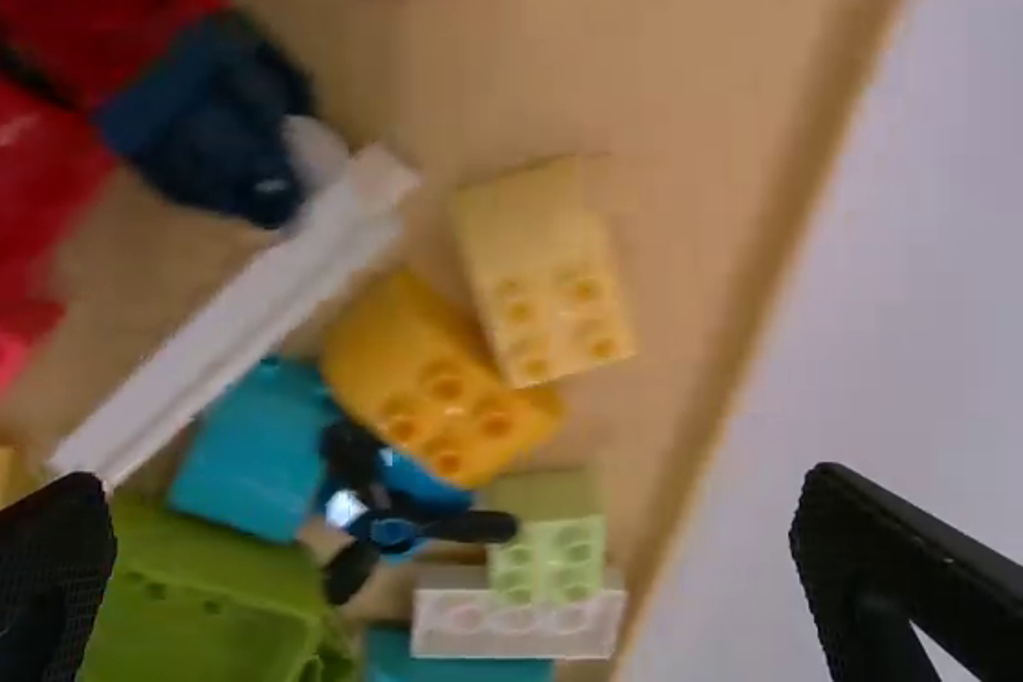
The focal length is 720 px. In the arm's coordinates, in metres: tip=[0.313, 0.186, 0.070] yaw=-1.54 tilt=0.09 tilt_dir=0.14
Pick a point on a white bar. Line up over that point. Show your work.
White bar: at (233, 318)
Where the gripper would land: (457, 276)
Offset right in the picture ~ -0.045 m
Offset up in the picture ~ 0.001 m
Picture right, in the arm's axes = (cos(yaw), sin(yaw)) = (cos(-1.54), sin(-1.54)) = (0.031, -1.000)
Picture up, in the arm's axes = (-sin(yaw), cos(yaw)) = (1.000, 0.031)
Move = offset right * picture right + offset up * picture up = -0.045 * (0.031, -1.000) + 0.001 * (1.000, 0.031) = (0.000, 0.045) m
New position = tip + move = (0.313, 0.186) + (0.000, 0.045) = (0.313, 0.231) m
Length of the move = sqrt(0.000**2 + 0.045**2) = 0.045 m
Already lined up (within 0.02 m)? 0.045 >= 0.02, so no
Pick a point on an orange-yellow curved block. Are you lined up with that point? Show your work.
Orange-yellow curved block: at (435, 378)
Where the gripper would land: (457, 276)
Offset right in the picture ~ -0.006 m
Offset up in the picture ~ -0.026 m
Picture right, in the arm's axes = (cos(yaw), sin(yaw)) = (cos(-1.54), sin(-1.54)) = (0.031, -1.000)
Picture up, in the arm's axes = (-sin(yaw), cos(yaw)) = (1.000, 0.031)
Move = offset right * picture right + offset up * picture up = -0.006 * (0.031, -1.000) + (-0.026) * (1.000, 0.031) = (-0.026, 0.005) m
New position = tip + move = (0.313, 0.186) + (-0.026, 0.005) = (0.287, 0.191) m
Length of the move = sqrt((-0.026)**2 + 0.005**2) = 0.026 m
Lined up (within 0.02 m)? 0.026 >= 0.02, so no
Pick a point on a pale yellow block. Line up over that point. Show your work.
Pale yellow block: at (547, 270)
Where the gripper would land: (457, 276)
Offset right in the picture ~ 0.021 m
Offset up in the picture ~ 0.002 m
Picture right, in the arm's axes = (cos(yaw), sin(yaw)) = (cos(-1.54), sin(-1.54)) = (0.031, -1.000)
Picture up, in the arm's axes = (-sin(yaw), cos(yaw)) = (1.000, 0.031)
Move = offset right * picture right + offset up * picture up = 0.021 * (0.031, -1.000) + 0.002 * (1.000, 0.031) = (0.003, -0.021) m
New position = tip + move = (0.313, 0.186) + (0.003, -0.021) = (0.316, 0.165) m
Length of the move = sqrt(0.003**2 + (-0.021)**2) = 0.021 m
Already lined up (within 0.02 m)? 0.021 >= 0.02, so no
